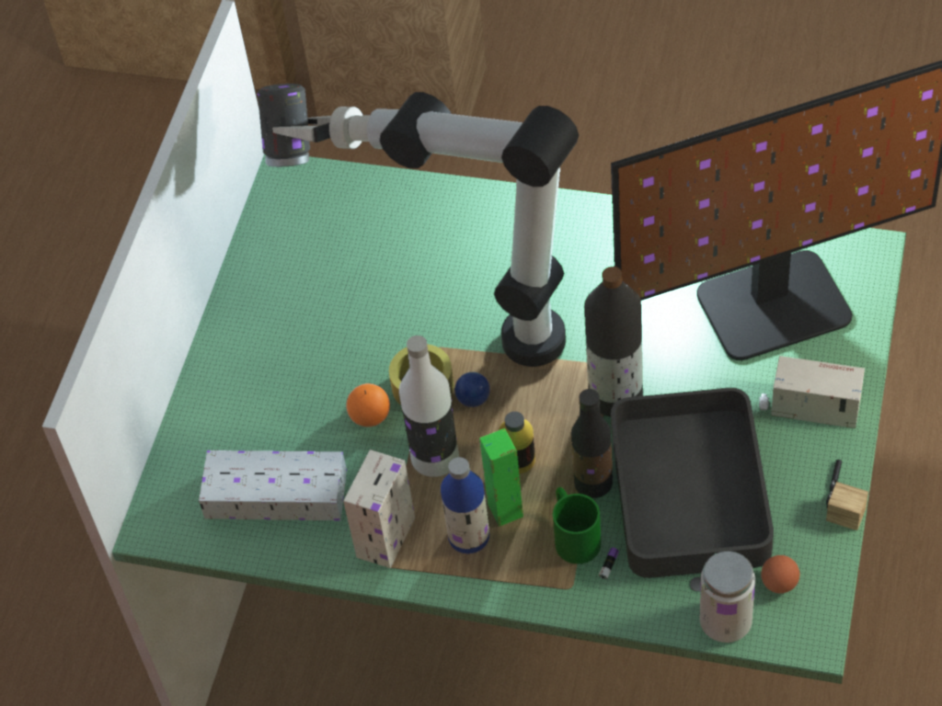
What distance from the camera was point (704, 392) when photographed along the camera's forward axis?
3252 millimetres

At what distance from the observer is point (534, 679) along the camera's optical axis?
380.3 centimetres

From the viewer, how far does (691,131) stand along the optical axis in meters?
4.569

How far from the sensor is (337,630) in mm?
3896

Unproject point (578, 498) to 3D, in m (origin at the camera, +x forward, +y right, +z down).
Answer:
(3.125, 0.161, 0.219)

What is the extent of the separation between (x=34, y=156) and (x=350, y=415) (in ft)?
5.490

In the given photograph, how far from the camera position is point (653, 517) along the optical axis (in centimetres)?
318.7

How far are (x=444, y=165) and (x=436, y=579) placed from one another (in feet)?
5.255

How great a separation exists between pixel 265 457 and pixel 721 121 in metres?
1.731

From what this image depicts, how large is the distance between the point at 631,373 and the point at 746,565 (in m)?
0.402

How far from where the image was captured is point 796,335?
3.363 m

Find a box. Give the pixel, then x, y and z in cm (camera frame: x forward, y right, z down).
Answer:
(817,392), at (321.1, 53.6, 6.0)

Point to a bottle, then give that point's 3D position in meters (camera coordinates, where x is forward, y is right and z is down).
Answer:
(465, 507), at (3.069, -0.009, 0.229)

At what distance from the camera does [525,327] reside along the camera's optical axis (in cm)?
332.4

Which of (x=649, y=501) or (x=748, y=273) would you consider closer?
(x=649, y=501)

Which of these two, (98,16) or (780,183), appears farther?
(98,16)

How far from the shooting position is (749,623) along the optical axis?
9.964 ft

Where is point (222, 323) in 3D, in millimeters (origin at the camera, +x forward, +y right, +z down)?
(3479, -417, -50)

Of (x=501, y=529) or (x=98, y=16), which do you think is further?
(x=98, y=16)
